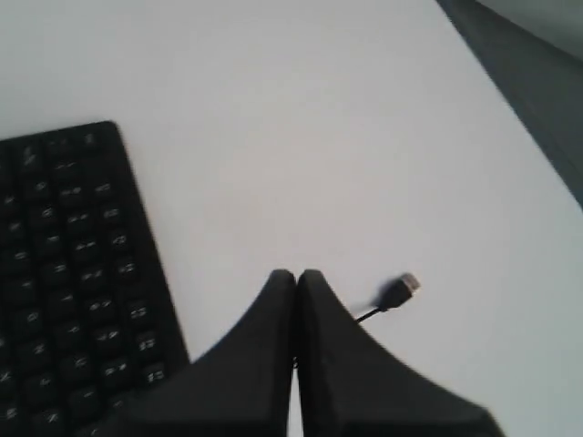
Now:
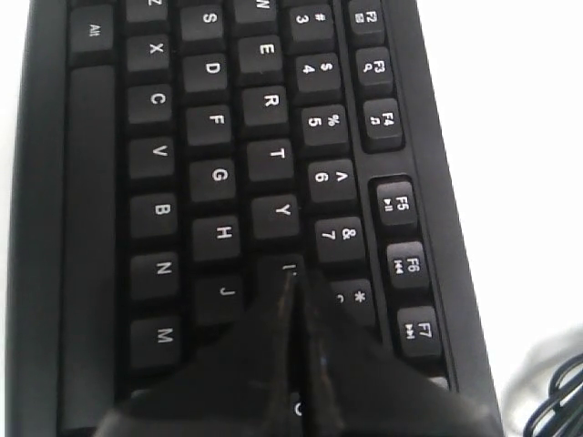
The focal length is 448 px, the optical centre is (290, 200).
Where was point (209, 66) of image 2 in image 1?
[16, 256]
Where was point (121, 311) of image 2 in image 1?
out of view
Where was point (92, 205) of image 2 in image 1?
out of view
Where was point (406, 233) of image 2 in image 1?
[142, 329]
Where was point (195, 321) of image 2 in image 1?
[23, 407]
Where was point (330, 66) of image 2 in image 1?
[91, 243]
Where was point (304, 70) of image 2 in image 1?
[76, 248]
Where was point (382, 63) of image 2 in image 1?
[122, 237]
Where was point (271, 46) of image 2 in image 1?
[54, 238]
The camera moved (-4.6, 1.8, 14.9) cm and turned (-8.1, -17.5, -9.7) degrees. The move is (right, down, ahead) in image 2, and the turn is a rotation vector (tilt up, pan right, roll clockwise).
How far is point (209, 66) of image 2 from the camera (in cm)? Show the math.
Same point in image 1: (16, 256)
Lens distortion: small
Without the rotation = (16, 256) rotated by (8.1, 17.5, 9.7) degrees = (179, 159)
Shift in y = 159 - 66 = 93 px
Pixels from centre = 159 - 200 = -41 px
Depth = (focal length * move down - pixels from centre * move ahead) / shift = (448 * 1.8 - (-41) * 14.9) / 93 = (806.4 - (-610.9)) / 93 = 1417.3 / 93 = 15.2 cm
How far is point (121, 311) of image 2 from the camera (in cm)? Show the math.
Same point in image 1: out of view, so can't triangulate
Depth: about 13.4 cm
